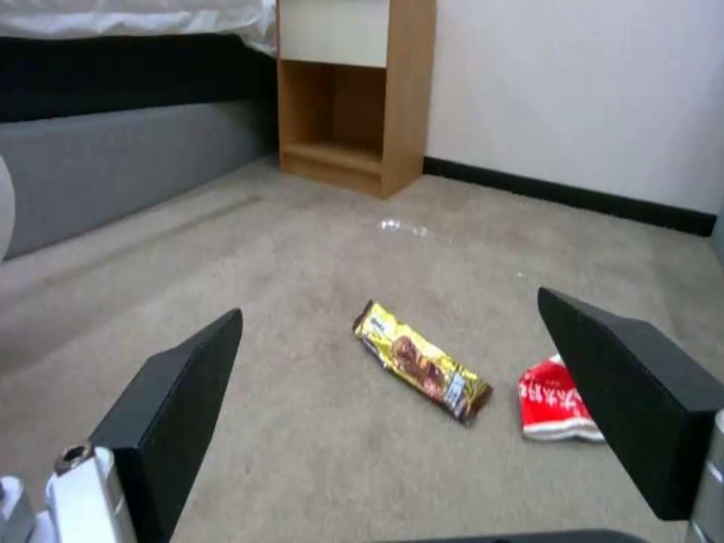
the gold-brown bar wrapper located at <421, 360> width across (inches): 2.6
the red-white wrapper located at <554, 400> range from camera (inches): 18.0
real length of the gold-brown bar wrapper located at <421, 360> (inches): 8.0
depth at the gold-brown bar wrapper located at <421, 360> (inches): 20.2
